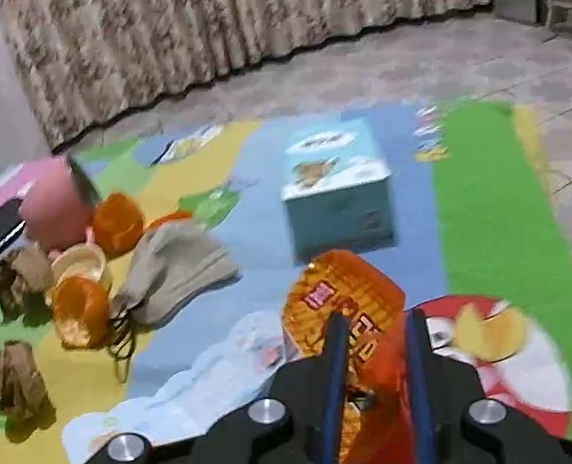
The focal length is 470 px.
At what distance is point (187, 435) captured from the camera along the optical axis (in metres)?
0.226

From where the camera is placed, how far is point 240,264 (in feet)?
1.089

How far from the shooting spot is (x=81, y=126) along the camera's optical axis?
2246mm

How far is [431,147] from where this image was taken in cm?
39.0

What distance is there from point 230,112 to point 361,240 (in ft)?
5.907

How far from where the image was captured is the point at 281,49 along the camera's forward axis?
243.7cm

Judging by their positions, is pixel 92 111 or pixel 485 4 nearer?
pixel 92 111

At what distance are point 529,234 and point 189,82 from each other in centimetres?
232.7

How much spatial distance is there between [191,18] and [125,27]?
1.139ft

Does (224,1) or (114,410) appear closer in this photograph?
(114,410)

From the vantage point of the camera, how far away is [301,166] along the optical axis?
0.331 metres

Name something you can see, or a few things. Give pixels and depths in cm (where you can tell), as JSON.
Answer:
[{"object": "colourful cartoon foam play mat", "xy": [477, 190], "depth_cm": 32.9}, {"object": "orange crinkly snack wrapper", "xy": [347, 306]}]

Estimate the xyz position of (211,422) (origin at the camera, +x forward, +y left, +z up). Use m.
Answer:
(0.231, 0.043, -0.100)

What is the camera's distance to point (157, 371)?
267mm

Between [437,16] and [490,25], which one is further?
[437,16]

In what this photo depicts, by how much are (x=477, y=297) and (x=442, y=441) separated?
198 mm

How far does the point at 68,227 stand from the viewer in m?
0.384

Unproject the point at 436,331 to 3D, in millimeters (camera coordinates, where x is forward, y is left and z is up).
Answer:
(239, -80, -55)
